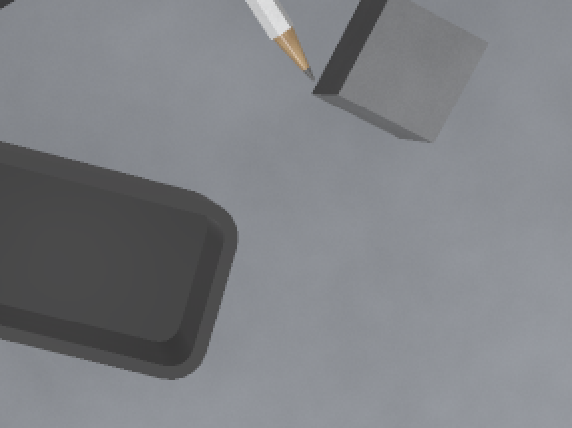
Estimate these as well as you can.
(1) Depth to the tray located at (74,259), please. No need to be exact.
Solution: 393 millimeters
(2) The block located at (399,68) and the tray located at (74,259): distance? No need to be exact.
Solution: 128 millimeters
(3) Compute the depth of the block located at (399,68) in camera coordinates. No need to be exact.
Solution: 376 millimeters
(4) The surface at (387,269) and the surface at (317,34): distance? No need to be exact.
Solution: 89 millimeters
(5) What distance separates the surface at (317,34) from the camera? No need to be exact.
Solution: 406 millimeters
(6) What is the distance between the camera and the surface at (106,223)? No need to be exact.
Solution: 394 millimeters
